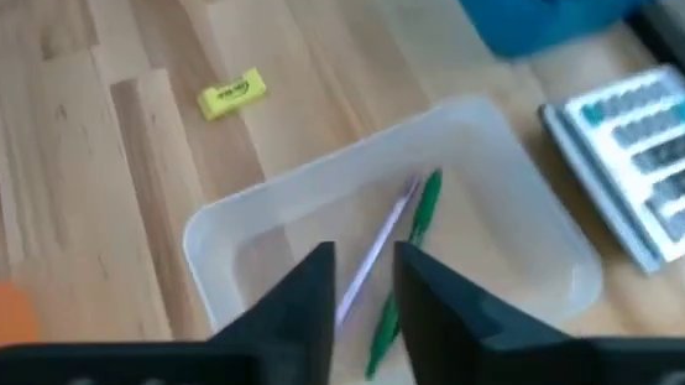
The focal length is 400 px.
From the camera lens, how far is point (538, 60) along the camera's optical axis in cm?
32.1

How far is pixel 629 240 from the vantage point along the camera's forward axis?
0.791 feet

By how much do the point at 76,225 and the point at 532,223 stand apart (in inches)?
12.19

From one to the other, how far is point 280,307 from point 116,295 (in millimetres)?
231

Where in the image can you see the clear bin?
(251, 233)

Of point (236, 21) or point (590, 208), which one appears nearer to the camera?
point (590, 208)

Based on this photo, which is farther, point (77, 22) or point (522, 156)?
point (77, 22)

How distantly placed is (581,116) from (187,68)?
28.7cm

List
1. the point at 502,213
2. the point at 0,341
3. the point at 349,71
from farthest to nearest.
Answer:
the point at 349,71 > the point at 502,213 > the point at 0,341

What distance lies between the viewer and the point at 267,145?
0.288m

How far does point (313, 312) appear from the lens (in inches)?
2.60

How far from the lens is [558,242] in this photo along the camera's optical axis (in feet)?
0.902

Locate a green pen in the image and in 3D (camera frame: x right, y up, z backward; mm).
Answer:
(425, 209), at (56, -12, -270)

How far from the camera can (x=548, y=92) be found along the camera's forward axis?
1.022 feet

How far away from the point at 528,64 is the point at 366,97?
13.3 centimetres

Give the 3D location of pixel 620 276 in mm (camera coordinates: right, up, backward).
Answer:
(185, -56, -270)

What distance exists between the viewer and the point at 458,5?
1.095 feet

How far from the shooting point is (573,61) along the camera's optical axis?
32.1cm

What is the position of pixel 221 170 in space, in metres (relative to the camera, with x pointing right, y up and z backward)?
(-0.085, 0.016, -0.280)

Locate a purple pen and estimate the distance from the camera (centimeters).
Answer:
(376,244), 26.4 centimeters
